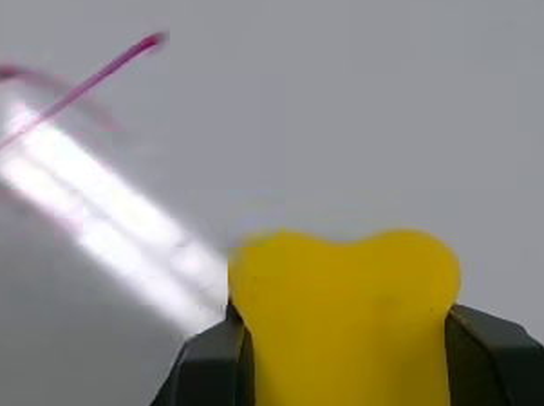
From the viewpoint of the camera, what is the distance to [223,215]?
0.423 feet

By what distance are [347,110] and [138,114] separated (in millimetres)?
39

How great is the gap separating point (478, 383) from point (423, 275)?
24 millimetres

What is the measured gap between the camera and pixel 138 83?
0.137 metres

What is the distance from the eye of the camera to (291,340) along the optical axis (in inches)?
3.80

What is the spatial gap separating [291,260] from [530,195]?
5.5cm

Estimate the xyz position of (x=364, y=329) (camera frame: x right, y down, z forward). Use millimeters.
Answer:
(13, 18, 98)

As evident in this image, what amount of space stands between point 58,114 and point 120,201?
2.1cm

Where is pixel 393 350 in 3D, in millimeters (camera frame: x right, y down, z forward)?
(17, 20, 96)

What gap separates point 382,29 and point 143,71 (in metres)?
0.048

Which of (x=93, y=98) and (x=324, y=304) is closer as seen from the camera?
(x=324, y=304)

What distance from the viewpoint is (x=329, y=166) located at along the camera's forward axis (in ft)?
0.436

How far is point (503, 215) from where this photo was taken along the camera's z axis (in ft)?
0.430

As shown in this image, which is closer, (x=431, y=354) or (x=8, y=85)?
(x=431, y=354)

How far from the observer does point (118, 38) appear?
0.140 meters

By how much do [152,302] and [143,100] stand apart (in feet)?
0.127

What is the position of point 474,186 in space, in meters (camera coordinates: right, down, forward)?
(0.038, -0.003, 0.133)

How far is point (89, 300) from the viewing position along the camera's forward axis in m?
0.122

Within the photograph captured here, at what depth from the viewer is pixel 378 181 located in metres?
0.133

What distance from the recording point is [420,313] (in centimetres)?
9.9
